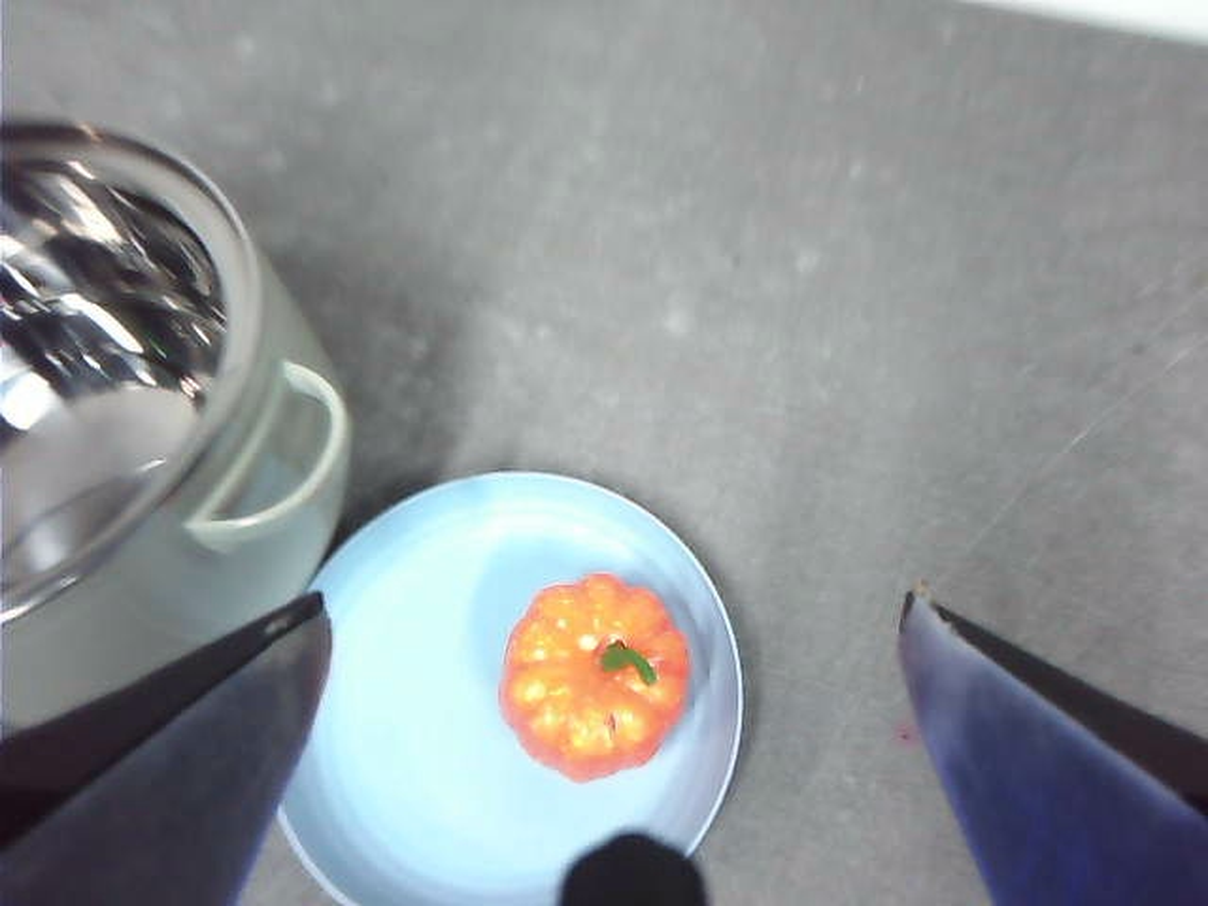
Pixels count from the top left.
width of the pumpkin in scene: 73 mm.
the pumpkin distance to camera: 334 mm.
